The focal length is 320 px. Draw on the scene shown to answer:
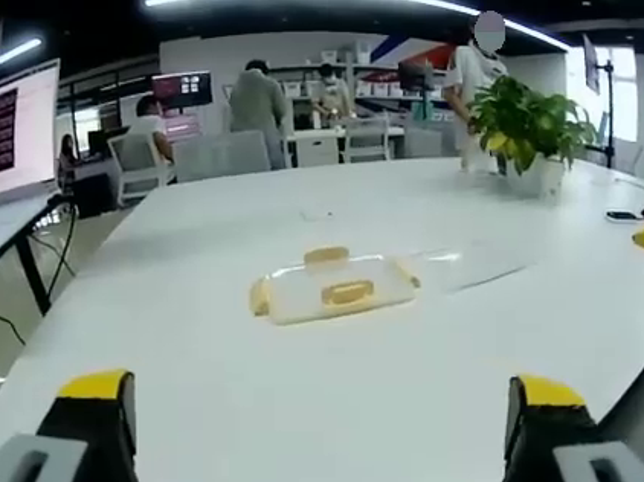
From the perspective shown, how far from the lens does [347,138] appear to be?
3.24 metres

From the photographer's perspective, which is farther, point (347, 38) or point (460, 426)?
point (347, 38)

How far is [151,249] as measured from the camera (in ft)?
1.81

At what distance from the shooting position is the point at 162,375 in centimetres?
26.2

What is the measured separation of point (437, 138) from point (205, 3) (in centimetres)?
409.2

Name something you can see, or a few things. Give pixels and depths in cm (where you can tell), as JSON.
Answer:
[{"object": "large white table", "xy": [299, 446], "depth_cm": 19.9}, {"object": "stand", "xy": [32, 272]}, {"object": "potted plant", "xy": [527, 130], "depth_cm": 67.1}]

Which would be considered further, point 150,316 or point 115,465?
point 150,316

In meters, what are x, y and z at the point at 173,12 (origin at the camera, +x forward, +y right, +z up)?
(3.842, -2.433, 3.677)

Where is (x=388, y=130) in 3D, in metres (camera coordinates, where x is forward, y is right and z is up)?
(3.300, 0.721, 1.195)

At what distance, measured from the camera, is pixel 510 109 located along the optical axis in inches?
26.61

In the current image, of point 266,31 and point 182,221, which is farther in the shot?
point 266,31

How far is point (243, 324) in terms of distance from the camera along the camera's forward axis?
1.124 feet

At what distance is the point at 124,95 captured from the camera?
182.65 inches

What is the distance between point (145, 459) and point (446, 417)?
9.14 inches

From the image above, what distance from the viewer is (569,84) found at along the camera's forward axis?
13.489 feet

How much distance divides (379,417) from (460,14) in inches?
249.31

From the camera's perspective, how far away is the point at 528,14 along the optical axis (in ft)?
11.21

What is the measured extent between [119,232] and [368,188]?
662mm
